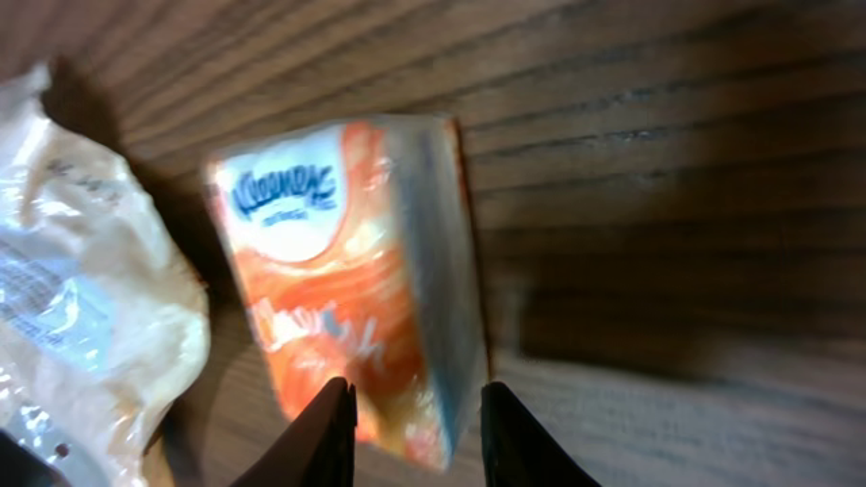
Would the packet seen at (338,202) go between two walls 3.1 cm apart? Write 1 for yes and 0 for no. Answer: 0
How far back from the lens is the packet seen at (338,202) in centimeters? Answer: 8.0 cm.
